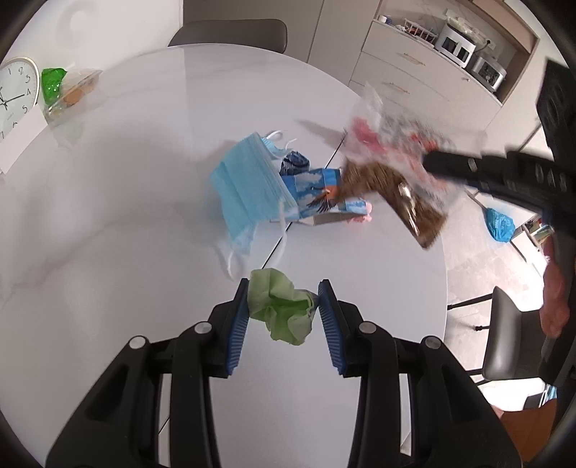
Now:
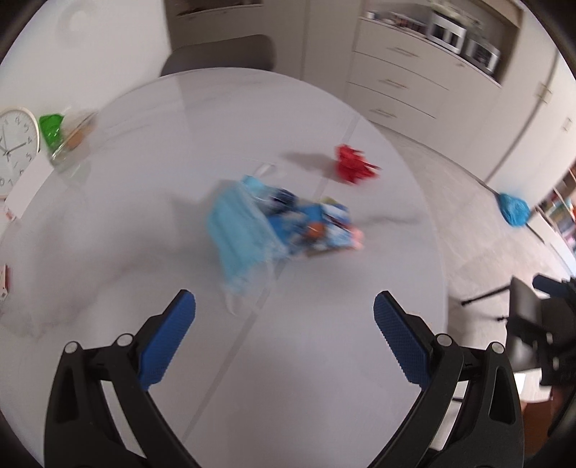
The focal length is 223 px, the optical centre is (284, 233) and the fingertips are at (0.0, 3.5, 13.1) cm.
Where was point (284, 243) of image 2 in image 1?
[297, 203]
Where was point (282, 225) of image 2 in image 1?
[294, 186]
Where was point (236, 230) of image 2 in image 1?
[248, 181]
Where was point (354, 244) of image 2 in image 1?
[366, 215]
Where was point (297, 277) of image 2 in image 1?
[303, 243]
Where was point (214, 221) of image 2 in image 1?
[221, 174]
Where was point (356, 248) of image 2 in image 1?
[365, 221]
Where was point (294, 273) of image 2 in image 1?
[299, 239]
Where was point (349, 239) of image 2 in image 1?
[363, 207]
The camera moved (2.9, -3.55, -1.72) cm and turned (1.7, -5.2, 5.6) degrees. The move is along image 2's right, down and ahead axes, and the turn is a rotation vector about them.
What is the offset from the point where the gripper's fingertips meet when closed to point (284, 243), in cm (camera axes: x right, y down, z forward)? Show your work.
Match in image 1: (297, 203)
Lens distortion: small
Corrected for the turn = (297, 203) rotated by (-1.7, 5.2, -5.6) degrees = (315, 207)
Disparity in y = 207 − 243 = -36 px
Pixels from centre = 207 − 233 = -26 px
Depth = (focal length × move down − pixels from centre × move ahead) ÷ disparity = (223 × (-3.55) − (-26) × (-1.72)) ÷ (-36) = (-791.65 − 44.72) ÷ (-36) = -836.37 ÷ (-36) = 23.2 cm
Right of the camera = (x − centre x) × depth ÷ focal length = (284 − 284) × 23.2 ÷ 223 = 0.0 cm
Down from the camera = (y − centre y) × depth ÷ focal length = (243 − 233) × 23.2 ÷ 223 = 1.0 cm
Offset = (right, down, depth) − fingertips = (0.0, 1.0, 23.2) − (0.0, 3.5, 13.1) = (0.0, -2.5, 10.1) cm
If I closed now, would that point be between the fingertips? no
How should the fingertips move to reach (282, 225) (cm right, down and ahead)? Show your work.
Match in image 1: (294, 186)
Lens distortion: small
Corrected for the turn = (294, 186) rotated by (-1.7, 5.2, -5.6) degrees = (310, 191)
Disparity in y = 191 − 225 = -34 px
Pixels from centre = 191 − 233 = -42 px
Depth = (focal length × move down − pixels from centre × move ahead) ÷ disparity = (223 × (-3.55) − (-42) × (-1.72)) ÷ (-34) = (-791.65 − 72.24) ÷ (-34) = -863.89 ÷ (-34) = 25.4 cm
Right of the camera = (x − centre x) × depth ÷ focal length = (282 − 284) × 25.4 ÷ 223 = -0.2 cm
Down from the camera = (y − centre y) × depth ÷ focal length = (225 − 233) × 25.4 ÷ 223 = -0.9 cm
Offset = (right, down, depth) − fingertips = (-0.2, -0.9, 25.4) − (0.0, 3.5, 13.1) = (-0.2, -4.4, 12.3) cm
If I closed now, would that point be between the fingertips? no
